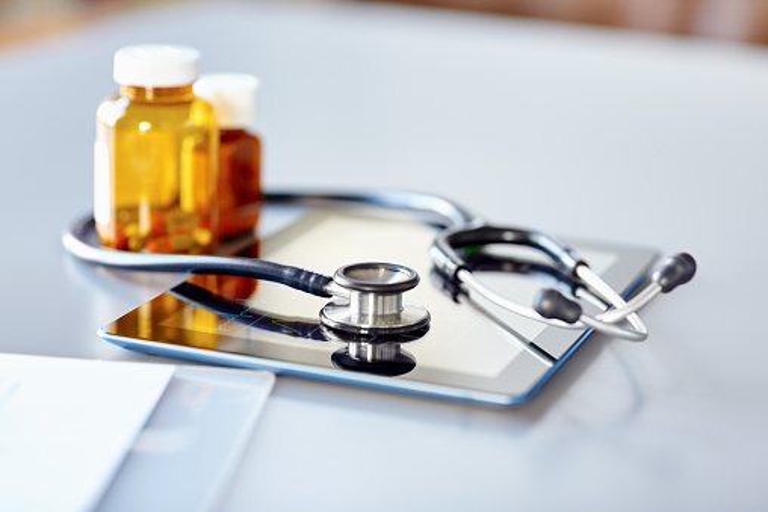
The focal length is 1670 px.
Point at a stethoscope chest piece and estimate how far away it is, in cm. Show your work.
Position in the image: (375, 301)
Endpoints: (327, 304), (428, 311)
Span in pixels = sqrt((428 - 327)**2 + (311 - 304)**2) = 101 px
Real span ~ 4.3 cm
Depth = focal length * real span / span in pixels = 1670 * 4.3 / 101 = 71.1 cm
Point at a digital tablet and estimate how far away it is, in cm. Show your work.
Position in the image: (386, 364)
Endpoints: (109, 323), (626, 292)
Span in pixels = sqrt((626 - 109)**2 + (323 - 292)**2) = 518 px
Real span ~ 22.1 cm
Depth = focal length * real span / span in pixels = 1670 * 22.1 / 518 = 71.2 cm
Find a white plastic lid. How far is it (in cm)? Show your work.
Position in the image: (156, 65)
Endpoints: (114, 68), (198, 65)
Span in pixels = sqrt((198 - 114)**2 + (68 - 65)**2) = 84 px
Real span ~ 4.0 cm
Depth = focal length * real span / span in pixels = 1670 * 4.0 / 84 = 79.5 cm
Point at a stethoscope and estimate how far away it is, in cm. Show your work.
Position in the image: (389, 283)
Endpoints: (67, 246), (684, 283)
Span in pixels = sqrt((684 - 67)**2 + (283 - 246)**2) = 618 px
Real span ~ 27.1 cm
Depth = focal length * real span / span in pixels = 1670 * 27.1 / 618 = 73.2 cm
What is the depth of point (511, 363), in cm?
68.0
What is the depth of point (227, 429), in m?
0.636
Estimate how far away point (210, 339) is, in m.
0.699
